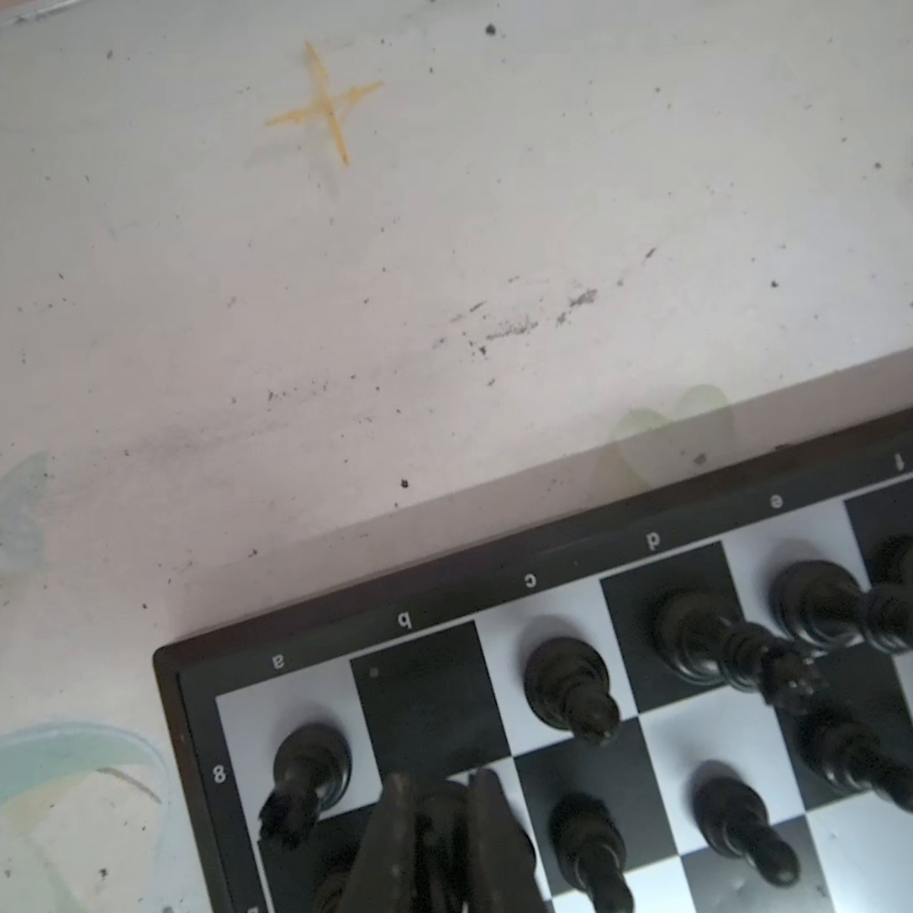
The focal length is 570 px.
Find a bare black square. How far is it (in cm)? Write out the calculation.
Pixel: (426, 695)
Opposite edges: (368, 727), (492, 689)
Size in pixels = sqrt((492 - 368)^2 + (727 - 689)^2) = 130 px
True size ≈ 3.1 cm
Distance from the camera = focal length * true size / size in pixels = 570 * 3.1 / 130 = 13.6 cm
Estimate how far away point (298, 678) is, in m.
0.137
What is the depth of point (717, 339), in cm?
16.0
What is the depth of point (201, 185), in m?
0.163
